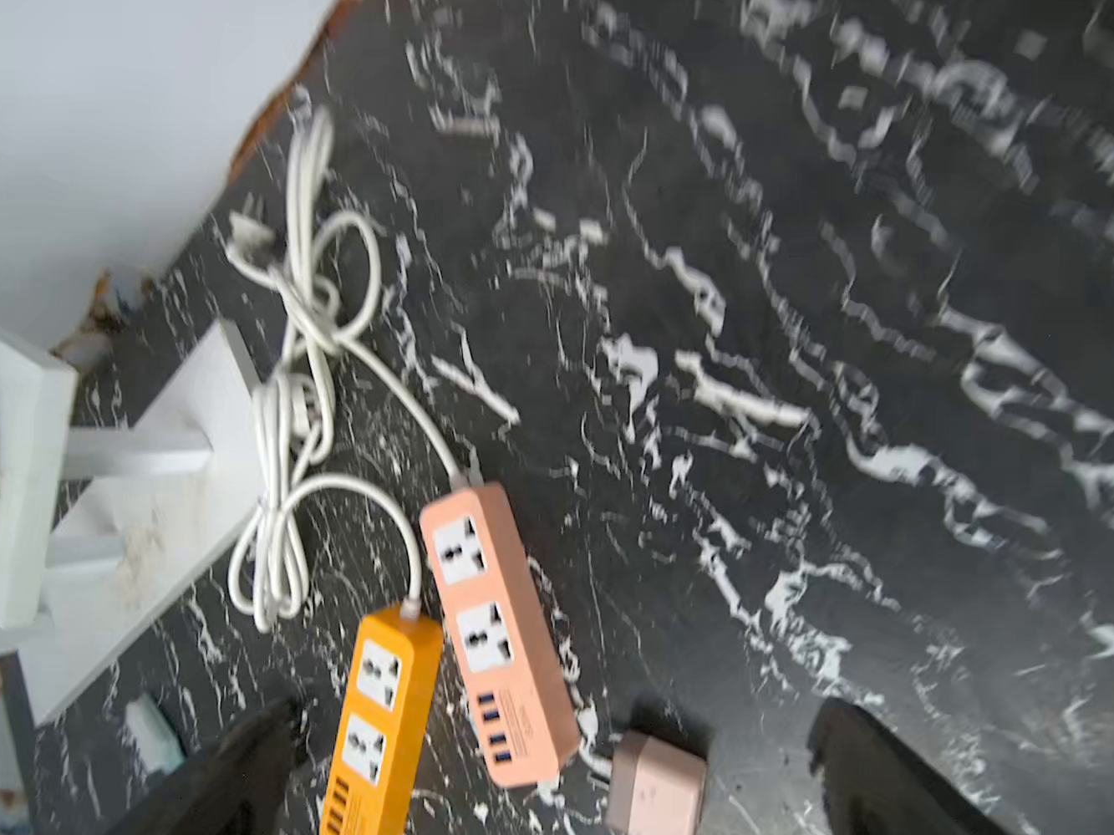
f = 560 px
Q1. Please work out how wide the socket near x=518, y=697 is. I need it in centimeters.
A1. 5.6 centimeters

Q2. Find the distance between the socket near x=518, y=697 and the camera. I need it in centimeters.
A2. 31.9 centimeters

